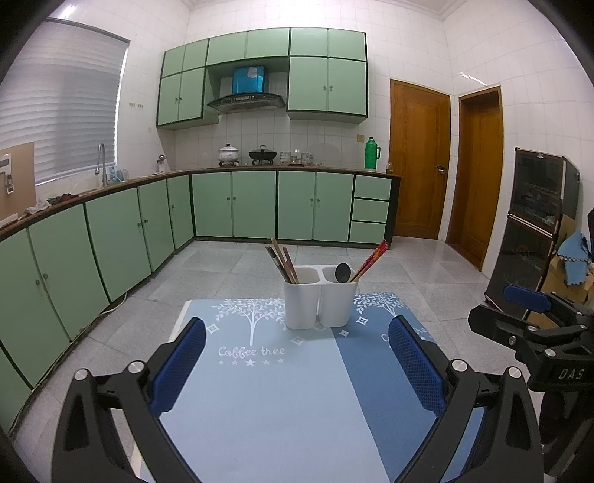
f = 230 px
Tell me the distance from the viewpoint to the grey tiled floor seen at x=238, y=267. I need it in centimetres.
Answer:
182.8 centimetres from the camera.
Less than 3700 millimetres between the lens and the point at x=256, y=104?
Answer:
Yes.
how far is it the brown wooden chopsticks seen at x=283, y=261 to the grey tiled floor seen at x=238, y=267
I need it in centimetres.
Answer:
I'd say 151.8 centimetres.
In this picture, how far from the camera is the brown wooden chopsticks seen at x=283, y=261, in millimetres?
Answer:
It's 386 millimetres away.
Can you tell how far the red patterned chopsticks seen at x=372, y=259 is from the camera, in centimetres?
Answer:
About 41.5 centimetres.
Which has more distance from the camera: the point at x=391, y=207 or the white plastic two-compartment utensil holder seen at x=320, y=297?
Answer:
That's the point at x=391, y=207.
